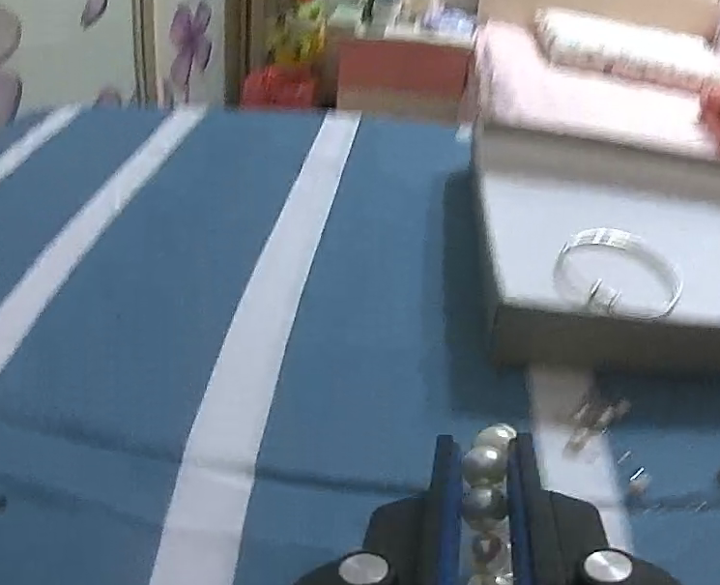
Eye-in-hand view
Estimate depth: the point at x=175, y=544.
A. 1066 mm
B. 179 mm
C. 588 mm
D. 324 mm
B

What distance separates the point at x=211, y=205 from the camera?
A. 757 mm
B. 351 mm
B

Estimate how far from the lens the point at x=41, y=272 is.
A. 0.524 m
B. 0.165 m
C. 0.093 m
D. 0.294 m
D

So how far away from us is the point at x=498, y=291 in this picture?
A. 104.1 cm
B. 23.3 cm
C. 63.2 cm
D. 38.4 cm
B

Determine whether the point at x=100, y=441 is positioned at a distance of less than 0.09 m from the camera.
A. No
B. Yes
A

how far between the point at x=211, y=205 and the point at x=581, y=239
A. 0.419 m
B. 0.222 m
B

